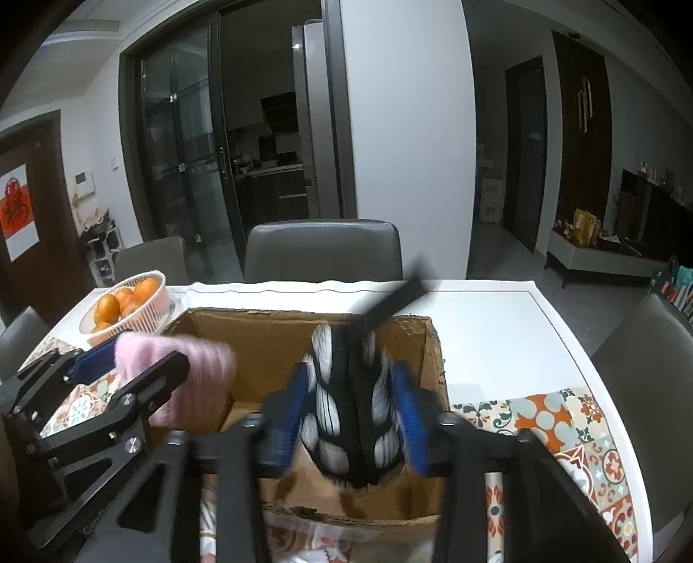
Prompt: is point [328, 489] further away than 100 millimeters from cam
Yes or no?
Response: Yes.

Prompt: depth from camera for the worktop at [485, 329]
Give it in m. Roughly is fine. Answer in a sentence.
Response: The range from the camera to the worktop at [485, 329] is 0.40 meters.

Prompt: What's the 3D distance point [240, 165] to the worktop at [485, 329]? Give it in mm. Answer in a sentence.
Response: A string stretched from point [240, 165] to the worktop at [485, 329] would measure 3741 millimeters.

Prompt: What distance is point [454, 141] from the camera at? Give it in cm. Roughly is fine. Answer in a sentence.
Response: The camera sees point [454, 141] at a depth of 103 centimeters.

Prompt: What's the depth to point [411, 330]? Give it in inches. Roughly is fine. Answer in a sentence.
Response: The range from the camera to point [411, 330] is 8 inches.

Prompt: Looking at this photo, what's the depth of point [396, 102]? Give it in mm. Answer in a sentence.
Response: From the lens, point [396, 102] is about 963 millimeters away.

